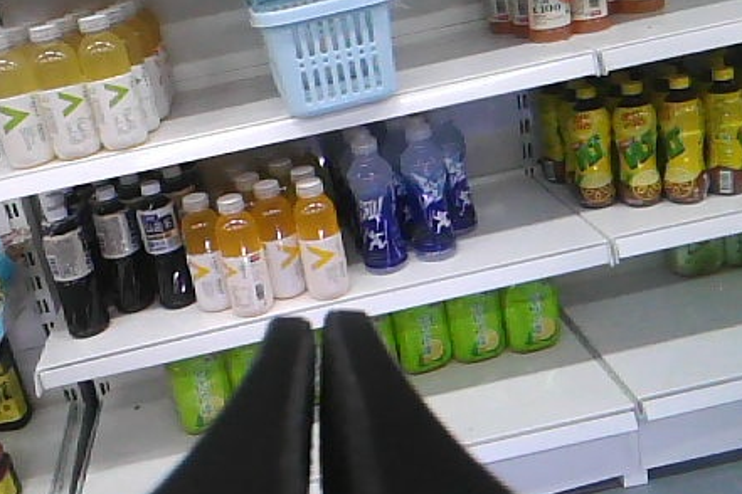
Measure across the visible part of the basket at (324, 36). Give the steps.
Real size ≈ 16.9 cm
Opposite edges: (267, 50), (390, 21)
Size in the image = √((390 − 267)² + (50 − 21)²) = 126 px
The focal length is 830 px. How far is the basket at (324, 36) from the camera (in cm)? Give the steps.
Depth = focal length × real size / size in the image = 830 × 16.9 / 126 = 111.3 cm
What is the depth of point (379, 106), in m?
1.165
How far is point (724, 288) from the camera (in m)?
1.465
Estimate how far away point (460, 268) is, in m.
1.300
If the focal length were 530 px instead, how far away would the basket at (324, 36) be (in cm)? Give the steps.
Depth = focal length × real size / size in the image = 530 × 16.9 / 126 = 71.1 cm
